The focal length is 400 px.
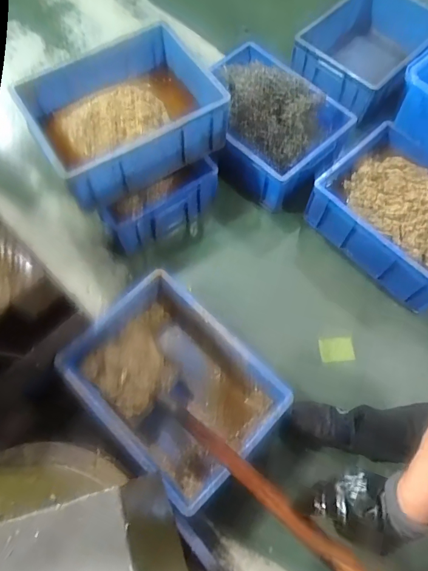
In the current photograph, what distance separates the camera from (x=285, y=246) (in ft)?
4.058

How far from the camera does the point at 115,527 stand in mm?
302

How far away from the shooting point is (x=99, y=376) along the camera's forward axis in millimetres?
1002

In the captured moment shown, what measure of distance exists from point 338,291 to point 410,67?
0.628 meters

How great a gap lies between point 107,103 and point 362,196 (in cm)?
75.5

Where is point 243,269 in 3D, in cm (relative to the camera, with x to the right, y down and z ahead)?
(9.1, -5.0, 122.7)

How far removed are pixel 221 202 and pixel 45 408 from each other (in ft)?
2.484

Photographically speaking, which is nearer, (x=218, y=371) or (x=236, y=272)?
(x=218, y=371)

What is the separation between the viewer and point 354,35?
1.480 m

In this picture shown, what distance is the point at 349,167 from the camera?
3.992 feet

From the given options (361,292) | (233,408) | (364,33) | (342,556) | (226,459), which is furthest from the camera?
(364,33)

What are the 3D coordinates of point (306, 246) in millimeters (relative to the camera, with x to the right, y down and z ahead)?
(289, -123, 1246)

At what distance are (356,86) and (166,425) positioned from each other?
115.7cm

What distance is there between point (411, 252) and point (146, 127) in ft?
2.580

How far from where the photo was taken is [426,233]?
42.47 inches

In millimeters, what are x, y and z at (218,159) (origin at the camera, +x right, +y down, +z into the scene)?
(14, -377, 1199)

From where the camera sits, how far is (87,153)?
3.363 ft

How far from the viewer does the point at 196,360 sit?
1.084 m

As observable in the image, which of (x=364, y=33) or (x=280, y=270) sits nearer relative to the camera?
(x=280, y=270)

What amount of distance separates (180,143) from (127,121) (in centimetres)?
16.0

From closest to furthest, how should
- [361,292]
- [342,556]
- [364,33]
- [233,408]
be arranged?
[342,556]
[233,408]
[361,292]
[364,33]

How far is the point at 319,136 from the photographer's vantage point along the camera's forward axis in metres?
1.234

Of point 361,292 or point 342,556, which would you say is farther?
point 361,292
